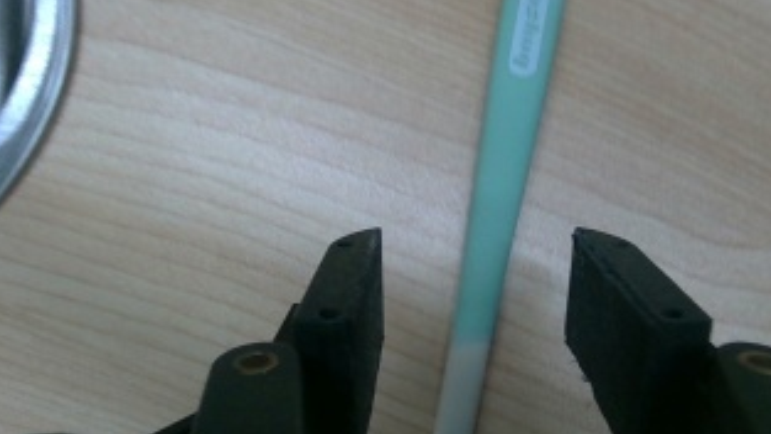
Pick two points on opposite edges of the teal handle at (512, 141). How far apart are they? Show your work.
Real size ≈ 1.3 cm
Opposite edges: (483, 136), (534, 145)
Size in the image = √((534 - 483)² + (145 - 136)²) = 52 px
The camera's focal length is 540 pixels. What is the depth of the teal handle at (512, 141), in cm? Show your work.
Distance = focal length · real size / size in the image = 540 · 1.3 / 52 = 13.5 cm
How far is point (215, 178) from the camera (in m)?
0.136
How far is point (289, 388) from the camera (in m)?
0.063
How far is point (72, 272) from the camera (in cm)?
13.4
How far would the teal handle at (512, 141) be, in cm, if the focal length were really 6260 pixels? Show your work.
Distance = focal length · real size / size in the image = 6260 · 1.3 / 52 = 156.5 cm
